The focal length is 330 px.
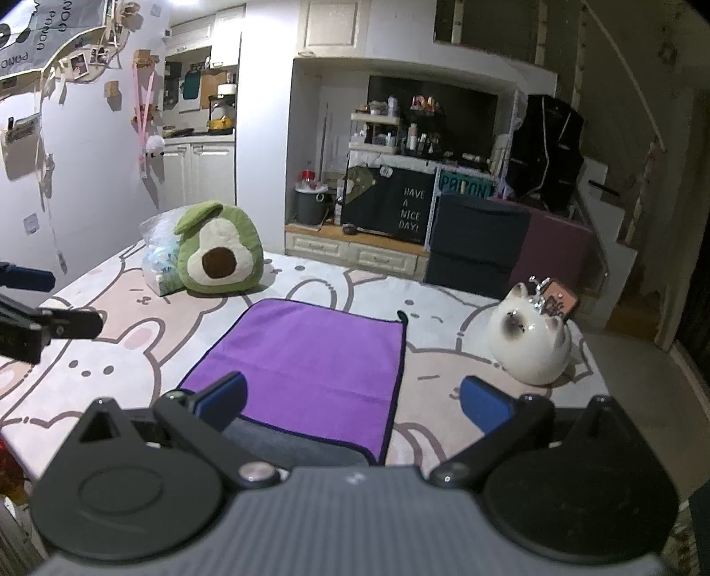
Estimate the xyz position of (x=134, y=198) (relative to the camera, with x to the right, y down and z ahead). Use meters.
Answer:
(-0.848, -0.396, 1.022)

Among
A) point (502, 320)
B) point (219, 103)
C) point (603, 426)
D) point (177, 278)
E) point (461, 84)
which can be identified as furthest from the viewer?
point (219, 103)

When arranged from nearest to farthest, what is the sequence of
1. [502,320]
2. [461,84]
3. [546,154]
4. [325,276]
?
[502,320] → [325,276] → [546,154] → [461,84]

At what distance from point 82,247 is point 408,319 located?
1.08m

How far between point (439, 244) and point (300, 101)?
1.53m

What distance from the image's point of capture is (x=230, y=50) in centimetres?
173.2

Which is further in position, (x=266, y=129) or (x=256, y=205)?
(x=256, y=205)

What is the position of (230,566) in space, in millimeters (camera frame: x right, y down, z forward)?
(-17, 37, 32)

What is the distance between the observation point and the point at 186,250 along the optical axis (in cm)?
57.4

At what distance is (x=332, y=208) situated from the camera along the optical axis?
240.9 cm

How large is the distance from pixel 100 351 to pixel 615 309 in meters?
2.81

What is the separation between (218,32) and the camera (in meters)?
1.66

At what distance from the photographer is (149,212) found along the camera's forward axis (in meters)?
1.13

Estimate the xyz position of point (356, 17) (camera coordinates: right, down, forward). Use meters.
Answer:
(0.011, -1.706, 1.441)

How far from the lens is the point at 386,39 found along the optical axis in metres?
1.49

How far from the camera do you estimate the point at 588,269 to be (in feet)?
6.10

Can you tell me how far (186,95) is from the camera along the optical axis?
2403 millimetres

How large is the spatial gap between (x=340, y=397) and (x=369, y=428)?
0.206ft

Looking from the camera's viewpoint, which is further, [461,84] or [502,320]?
[461,84]

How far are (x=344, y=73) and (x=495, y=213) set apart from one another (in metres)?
1.75

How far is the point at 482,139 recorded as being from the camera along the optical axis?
2032mm

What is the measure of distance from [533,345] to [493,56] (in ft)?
5.95
